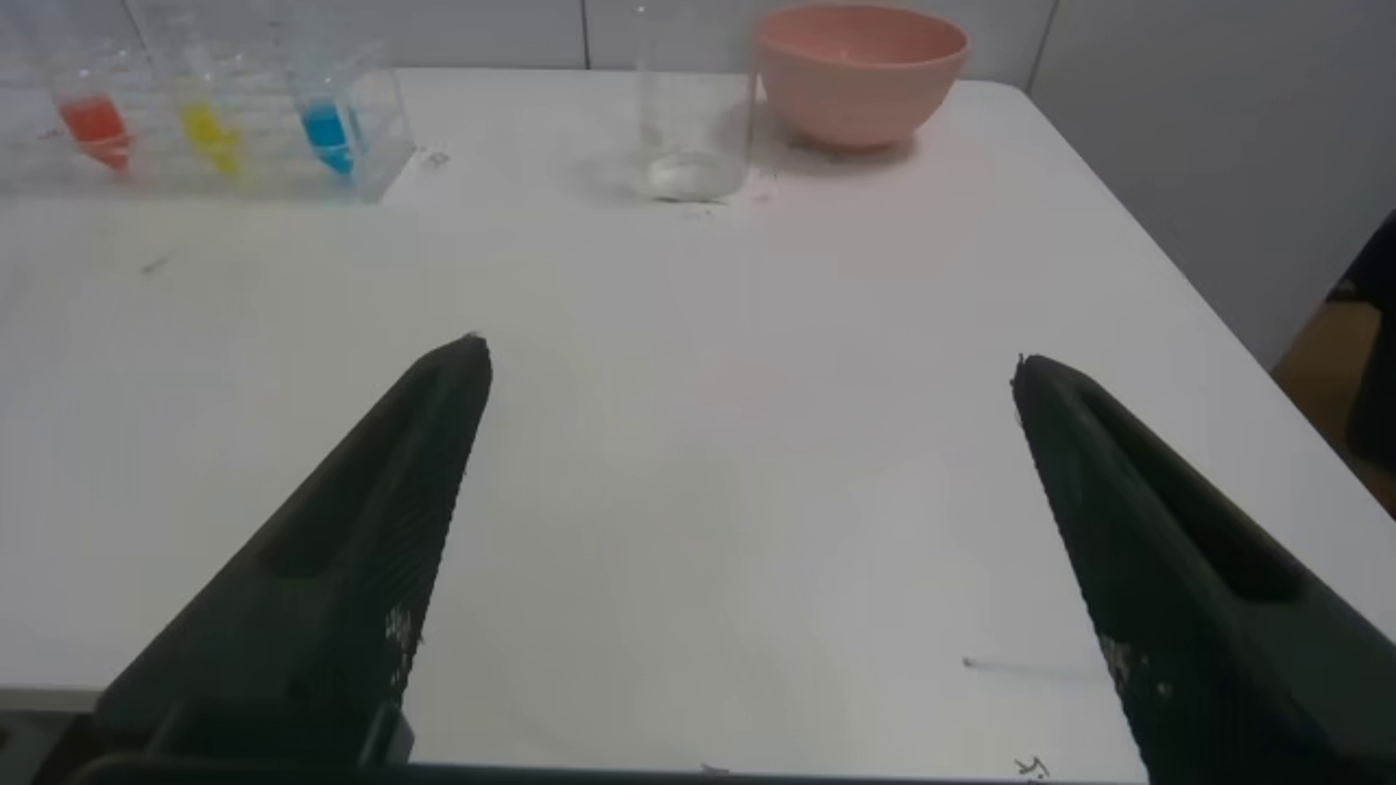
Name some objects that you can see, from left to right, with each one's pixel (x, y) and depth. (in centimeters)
clear test tube rack: [251, 90], 44.3 cm
test tube: [330, 125], 42.9 cm
clear glass beaker: [694, 73], 40.6 cm
pink bowl: [843, 75], 44.3 cm

